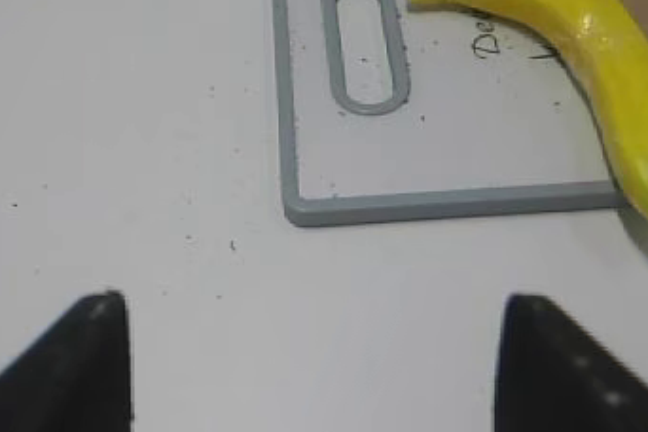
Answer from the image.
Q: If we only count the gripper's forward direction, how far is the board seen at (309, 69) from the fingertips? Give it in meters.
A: It's 0.368 meters.
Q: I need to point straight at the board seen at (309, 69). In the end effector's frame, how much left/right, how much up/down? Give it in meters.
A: The gripper should go 0.005 meters right and 0.083 meters down.
